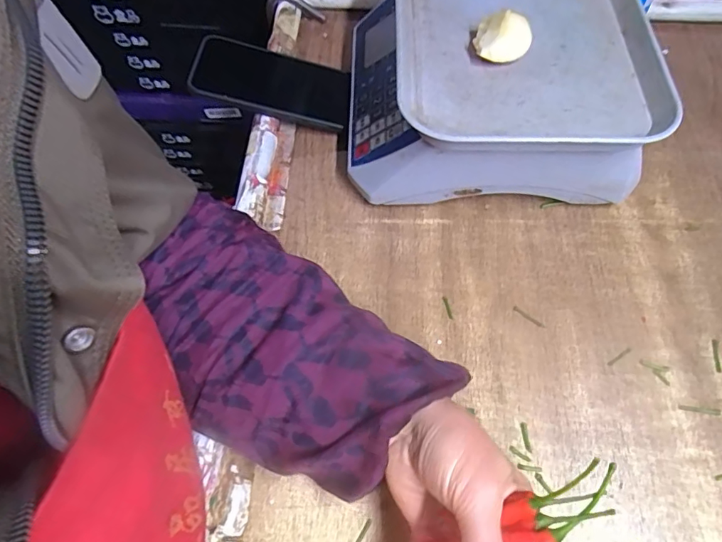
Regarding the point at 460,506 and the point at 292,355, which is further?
the point at 292,355

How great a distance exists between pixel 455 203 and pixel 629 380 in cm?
21.3

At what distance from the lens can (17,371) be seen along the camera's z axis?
0.17 meters

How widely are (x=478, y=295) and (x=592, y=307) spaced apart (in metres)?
0.10

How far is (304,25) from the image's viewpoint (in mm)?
590

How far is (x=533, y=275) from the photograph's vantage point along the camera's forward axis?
1.323 ft

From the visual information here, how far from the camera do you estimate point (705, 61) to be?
519mm

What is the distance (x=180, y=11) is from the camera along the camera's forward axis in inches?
27.88

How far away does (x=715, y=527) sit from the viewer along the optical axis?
29.9cm

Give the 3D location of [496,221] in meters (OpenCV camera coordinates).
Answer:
(0.127, -0.046, 0.432)

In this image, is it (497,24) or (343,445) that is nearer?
(343,445)

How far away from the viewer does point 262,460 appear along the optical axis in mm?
318

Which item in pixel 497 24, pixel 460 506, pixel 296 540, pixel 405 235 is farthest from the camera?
pixel 405 235

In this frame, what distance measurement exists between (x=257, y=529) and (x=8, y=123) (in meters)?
0.28

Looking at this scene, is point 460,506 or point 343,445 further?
point 343,445

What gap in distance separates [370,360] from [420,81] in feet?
0.75

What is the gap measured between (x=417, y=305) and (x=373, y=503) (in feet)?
0.50

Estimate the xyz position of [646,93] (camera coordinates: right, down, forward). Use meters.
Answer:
(0.231, -0.143, 0.359)

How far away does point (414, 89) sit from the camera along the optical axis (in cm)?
37.4

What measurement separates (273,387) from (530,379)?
0.643 ft

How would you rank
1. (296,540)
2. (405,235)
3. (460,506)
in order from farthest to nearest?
(405,235)
(296,540)
(460,506)

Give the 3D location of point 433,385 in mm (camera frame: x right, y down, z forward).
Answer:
(44, 67, 276)

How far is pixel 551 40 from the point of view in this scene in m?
0.40
